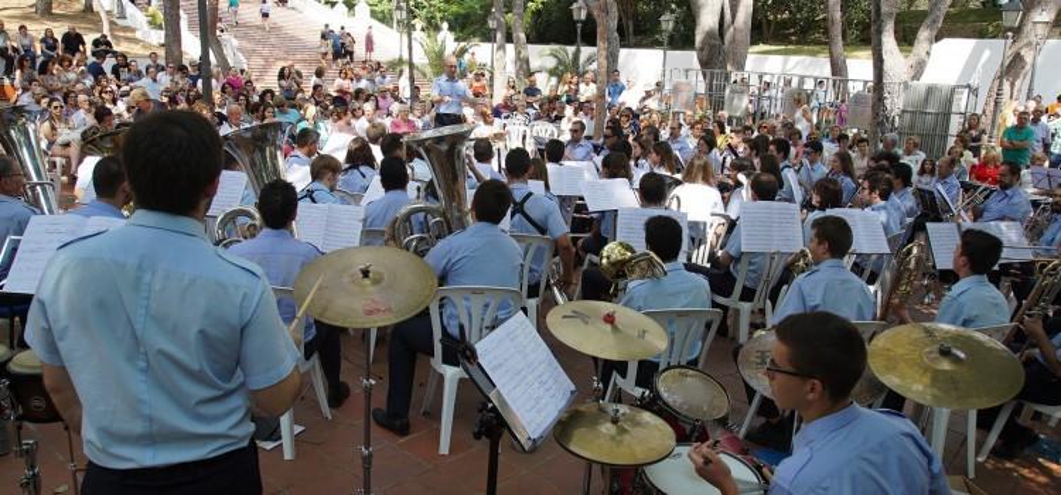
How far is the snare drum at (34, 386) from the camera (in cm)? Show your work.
Edge pixels: (17, 352), (44, 424)
True size ~ 30.7 cm
Apparent size = sqrt((44 - 17)**2 + (424 - 352)**2) = 77 px
Focal length ~ 780 px
Depth = focal length * true size / apparent size = 780 * 30.7 / 77 = 311.0 cm
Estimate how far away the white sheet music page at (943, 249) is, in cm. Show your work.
Edge pixels: (943, 222), (943, 270)
True size ~ 32.8 cm
Apparent size = 270 - 222 = 48 px
Depth = focal length * true size / apparent size = 780 * 32.8 / 48 = 533.0 cm
